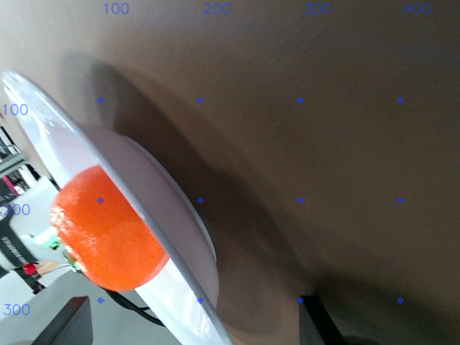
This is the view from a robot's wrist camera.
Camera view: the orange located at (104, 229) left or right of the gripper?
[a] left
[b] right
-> [a] left
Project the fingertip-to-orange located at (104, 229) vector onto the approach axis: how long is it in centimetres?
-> 1.2 cm
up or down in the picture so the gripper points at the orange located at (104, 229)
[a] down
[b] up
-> [b] up
